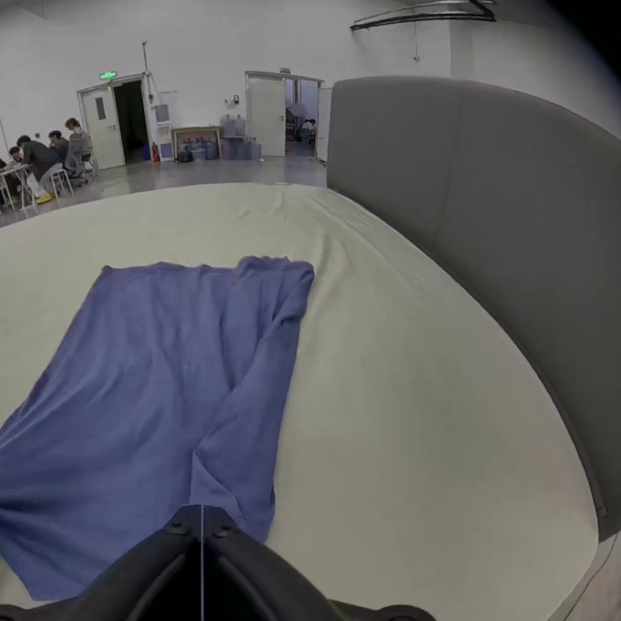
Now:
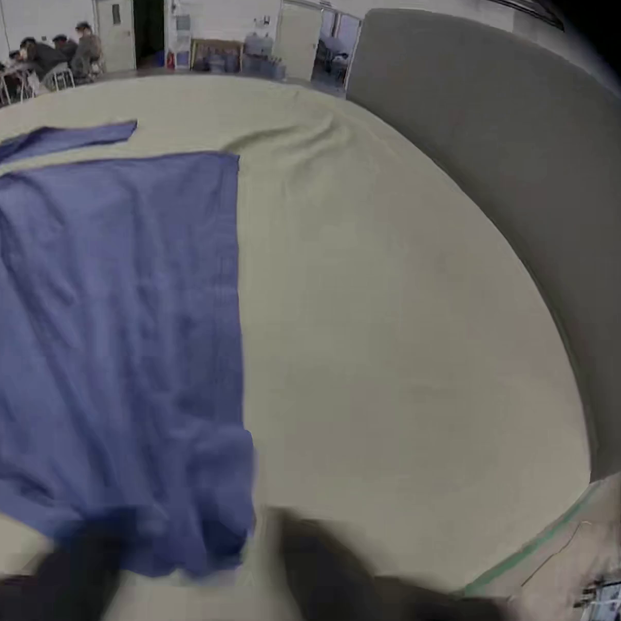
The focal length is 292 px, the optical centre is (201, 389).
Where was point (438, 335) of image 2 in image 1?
[437, 519]
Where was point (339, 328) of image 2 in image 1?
[350, 553]
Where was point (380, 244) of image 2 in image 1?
[388, 434]
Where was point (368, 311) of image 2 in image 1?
[375, 525]
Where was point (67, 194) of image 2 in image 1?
[95, 414]
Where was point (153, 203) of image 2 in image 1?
[182, 435]
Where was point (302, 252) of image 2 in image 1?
[319, 478]
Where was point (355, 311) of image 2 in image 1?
[364, 530]
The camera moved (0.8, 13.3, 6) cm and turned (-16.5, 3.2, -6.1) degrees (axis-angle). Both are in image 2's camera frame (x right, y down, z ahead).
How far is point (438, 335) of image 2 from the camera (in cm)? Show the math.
Same point in image 1: (437, 519)
Lens distortion: too large to triangulate
Depth by eye ≈ 19.4 cm
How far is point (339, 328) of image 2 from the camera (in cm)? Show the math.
Same point in image 1: (350, 553)
Lens distortion: too large to triangulate
Depth by eye ≈ 19.0 cm
